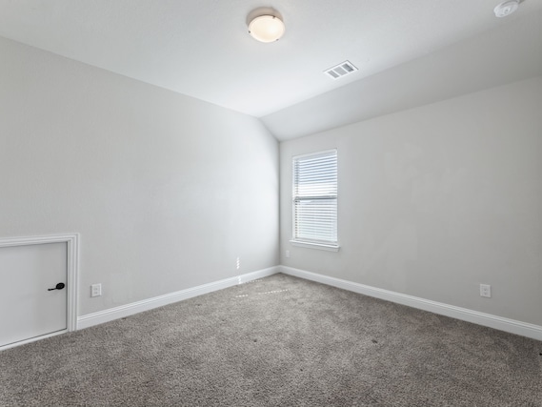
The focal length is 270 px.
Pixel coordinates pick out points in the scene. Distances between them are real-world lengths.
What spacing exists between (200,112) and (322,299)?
2984 mm

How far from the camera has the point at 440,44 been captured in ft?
7.93

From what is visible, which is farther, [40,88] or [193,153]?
[193,153]

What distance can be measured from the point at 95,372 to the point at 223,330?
41.5 inches

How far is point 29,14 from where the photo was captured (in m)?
2.17

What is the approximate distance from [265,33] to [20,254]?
290 cm

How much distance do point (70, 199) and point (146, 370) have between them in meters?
1.81

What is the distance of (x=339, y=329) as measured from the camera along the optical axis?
2.68 metres

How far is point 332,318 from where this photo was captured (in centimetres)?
292

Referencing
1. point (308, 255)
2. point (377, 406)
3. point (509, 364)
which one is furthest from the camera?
point (308, 255)

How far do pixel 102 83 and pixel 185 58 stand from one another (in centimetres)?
98

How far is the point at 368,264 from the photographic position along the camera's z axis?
143 inches

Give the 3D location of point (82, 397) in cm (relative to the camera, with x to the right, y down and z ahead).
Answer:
(-122, 126, 181)

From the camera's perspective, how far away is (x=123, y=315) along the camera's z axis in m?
3.08

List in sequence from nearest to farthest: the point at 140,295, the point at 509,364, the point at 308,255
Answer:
the point at 509,364 < the point at 140,295 < the point at 308,255

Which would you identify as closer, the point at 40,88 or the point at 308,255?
the point at 40,88

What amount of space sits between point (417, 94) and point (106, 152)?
138 inches

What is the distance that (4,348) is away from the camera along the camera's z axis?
243 centimetres

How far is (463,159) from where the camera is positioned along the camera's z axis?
2814mm

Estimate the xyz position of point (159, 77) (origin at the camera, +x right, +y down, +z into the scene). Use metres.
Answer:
(-1.26, -1.43, 3.14)

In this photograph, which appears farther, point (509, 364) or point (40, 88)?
point (40, 88)

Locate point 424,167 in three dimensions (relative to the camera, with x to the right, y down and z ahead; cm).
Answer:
(179, -42, 311)

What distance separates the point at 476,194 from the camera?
2722 millimetres
